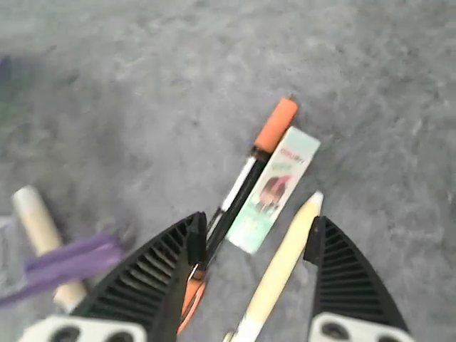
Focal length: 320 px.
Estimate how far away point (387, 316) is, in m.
0.08
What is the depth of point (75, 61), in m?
0.19
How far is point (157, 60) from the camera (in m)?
0.18
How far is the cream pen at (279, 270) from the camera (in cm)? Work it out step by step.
Actual size ≈ 1.1 cm
Opposite edges: (268, 264), (289, 276)
Apparent size = √((289 - 268)² + (276 - 264)²) = 24 px
Distance = focal length · actual size / apparent size = 320 · 1.1 / 24 = 14.7 cm
